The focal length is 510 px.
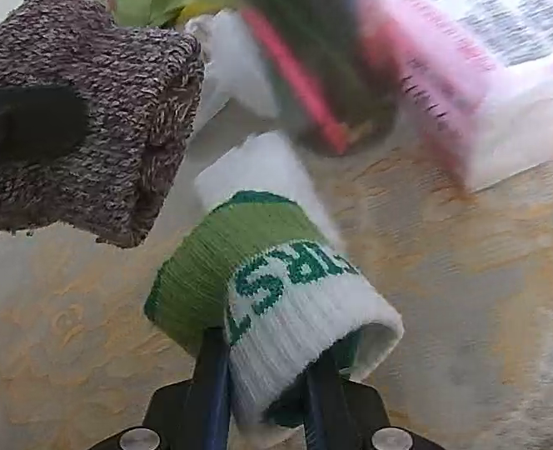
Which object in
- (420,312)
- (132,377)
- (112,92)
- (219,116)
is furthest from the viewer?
(219,116)

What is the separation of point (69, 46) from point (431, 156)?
0.171m

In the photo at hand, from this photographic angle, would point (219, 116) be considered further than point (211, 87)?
Yes

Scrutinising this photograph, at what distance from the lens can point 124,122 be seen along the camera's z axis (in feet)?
0.418

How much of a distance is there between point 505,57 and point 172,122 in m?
0.132

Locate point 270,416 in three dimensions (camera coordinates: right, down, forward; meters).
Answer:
(-0.001, 0.040, 0.102)

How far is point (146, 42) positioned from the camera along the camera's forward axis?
0.436 ft

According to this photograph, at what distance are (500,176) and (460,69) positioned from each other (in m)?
0.054

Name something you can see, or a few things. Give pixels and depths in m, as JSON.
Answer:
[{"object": "green-and-white sock", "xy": [277, 302], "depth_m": 0.105}]

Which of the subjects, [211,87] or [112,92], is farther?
[211,87]

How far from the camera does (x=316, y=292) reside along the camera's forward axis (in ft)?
0.345

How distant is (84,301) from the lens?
0.253m

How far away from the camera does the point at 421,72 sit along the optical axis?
20.6 centimetres

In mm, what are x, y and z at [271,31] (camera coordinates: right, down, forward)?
(-2, -77, 193)

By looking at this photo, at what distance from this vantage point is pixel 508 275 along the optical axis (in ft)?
0.648

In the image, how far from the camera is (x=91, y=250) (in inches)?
10.56

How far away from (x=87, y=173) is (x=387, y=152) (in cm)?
15.6

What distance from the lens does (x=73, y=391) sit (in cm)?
22.9
